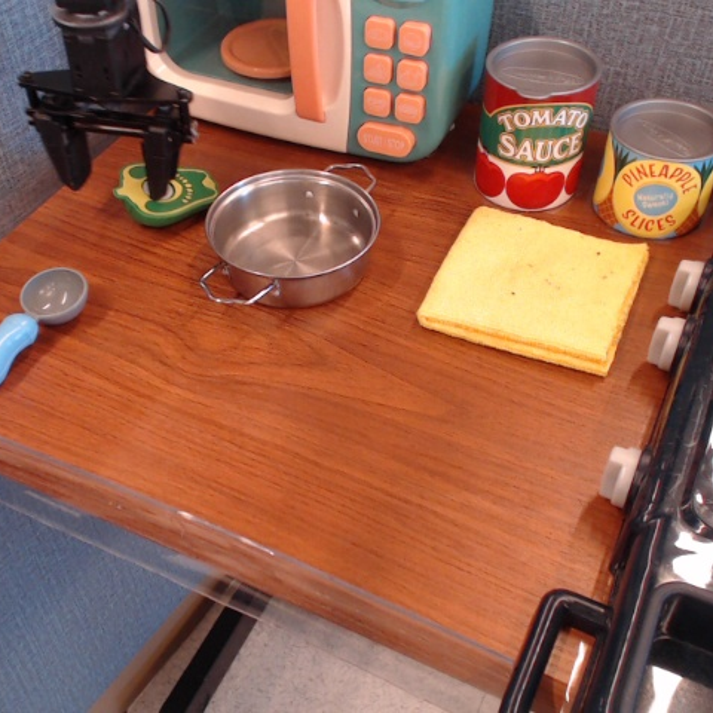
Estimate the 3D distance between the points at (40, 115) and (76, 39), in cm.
5.7
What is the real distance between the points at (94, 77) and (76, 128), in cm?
4.3
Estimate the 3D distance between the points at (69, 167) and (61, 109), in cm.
3.4
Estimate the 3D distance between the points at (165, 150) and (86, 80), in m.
0.056
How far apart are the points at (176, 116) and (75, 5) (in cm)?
8.1
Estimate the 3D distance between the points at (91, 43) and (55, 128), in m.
0.061
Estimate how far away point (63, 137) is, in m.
0.529
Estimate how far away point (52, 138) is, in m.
0.529
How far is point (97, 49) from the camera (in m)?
0.487
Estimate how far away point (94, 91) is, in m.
0.505
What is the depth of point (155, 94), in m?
0.511
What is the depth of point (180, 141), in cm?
52.3
